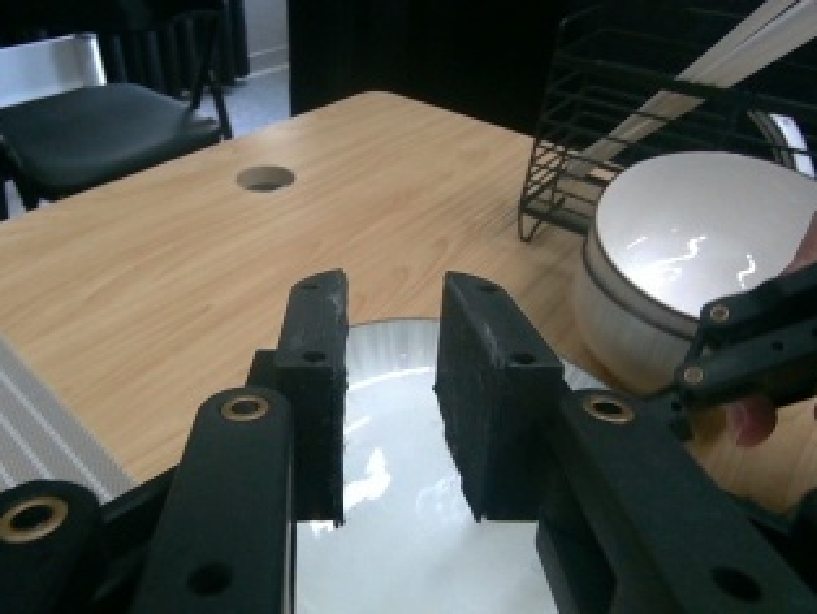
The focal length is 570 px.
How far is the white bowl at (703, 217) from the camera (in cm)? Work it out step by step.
True size ≈ 12.5 cm
Edges: (584, 337), (761, 161)
Size in the image = sqrt((761 - 584)^2 + (337 - 161)^2) = 250 px
Depth = focal length * true size / size in the image = 570 * 12.5 / 250 = 28.5 cm
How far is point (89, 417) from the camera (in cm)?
27.7
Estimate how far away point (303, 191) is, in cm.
46.5
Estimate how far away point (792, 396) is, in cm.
18.3
